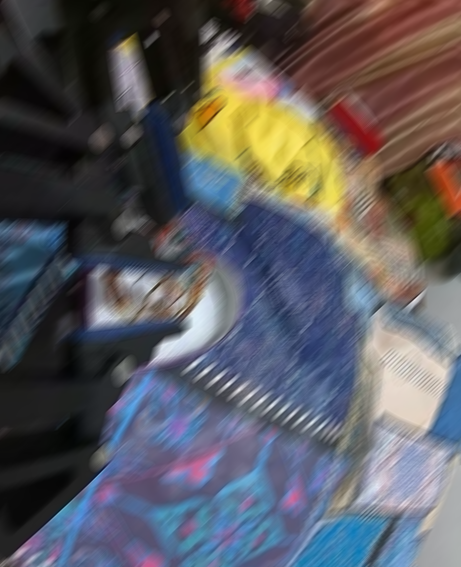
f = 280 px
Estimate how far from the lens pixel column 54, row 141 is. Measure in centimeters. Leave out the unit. 5.3
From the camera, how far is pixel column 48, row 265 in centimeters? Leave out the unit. 14.0
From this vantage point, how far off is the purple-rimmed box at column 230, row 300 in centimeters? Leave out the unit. 17.9
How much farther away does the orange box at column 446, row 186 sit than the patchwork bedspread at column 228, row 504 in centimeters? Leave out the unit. 89.5
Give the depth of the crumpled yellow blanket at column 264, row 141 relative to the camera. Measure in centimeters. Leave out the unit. 40.8
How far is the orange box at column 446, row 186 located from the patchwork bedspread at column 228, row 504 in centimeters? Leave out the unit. 155.0
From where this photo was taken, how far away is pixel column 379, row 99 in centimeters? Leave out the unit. 124.5
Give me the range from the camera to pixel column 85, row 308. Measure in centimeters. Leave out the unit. 13.4
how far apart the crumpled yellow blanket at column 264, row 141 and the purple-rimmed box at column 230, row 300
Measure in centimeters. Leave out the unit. 33.5
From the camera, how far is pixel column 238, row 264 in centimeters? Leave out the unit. 22.4
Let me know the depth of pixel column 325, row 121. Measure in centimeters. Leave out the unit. 76.5
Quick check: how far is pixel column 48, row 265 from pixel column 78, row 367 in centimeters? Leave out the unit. 10.3
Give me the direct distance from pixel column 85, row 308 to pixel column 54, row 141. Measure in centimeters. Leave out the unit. 9.9
